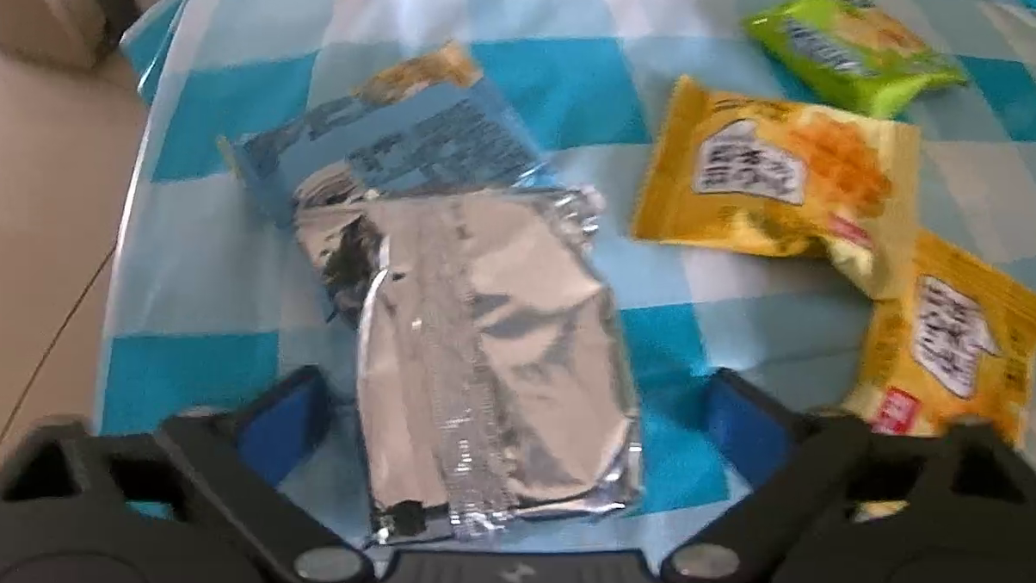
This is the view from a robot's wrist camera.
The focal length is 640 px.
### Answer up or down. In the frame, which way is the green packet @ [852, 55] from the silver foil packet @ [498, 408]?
up

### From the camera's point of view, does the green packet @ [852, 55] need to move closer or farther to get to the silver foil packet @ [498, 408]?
closer

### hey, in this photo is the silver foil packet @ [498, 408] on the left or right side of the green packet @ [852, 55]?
left

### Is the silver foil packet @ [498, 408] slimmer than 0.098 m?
Yes

